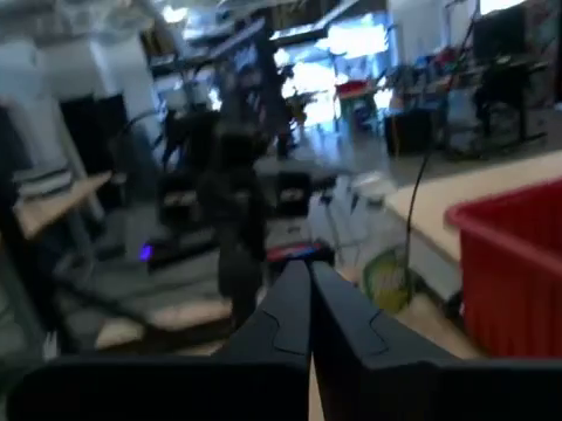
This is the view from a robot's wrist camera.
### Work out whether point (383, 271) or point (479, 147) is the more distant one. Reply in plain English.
Of point (383, 271) and point (479, 147), the camera is farther from point (479, 147).

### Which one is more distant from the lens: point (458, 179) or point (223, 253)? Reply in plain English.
Looking at point (458, 179) and point (223, 253), the one further back is point (458, 179).

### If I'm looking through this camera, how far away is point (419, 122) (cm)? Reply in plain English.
As far as I can tell, point (419, 122) is 422.6 cm from the camera.

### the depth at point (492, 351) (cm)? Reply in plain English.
The camera sees point (492, 351) at a depth of 56.3 cm.

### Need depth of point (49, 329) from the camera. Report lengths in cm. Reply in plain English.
The z-distance from the camera to point (49, 329) is 69.9 cm.

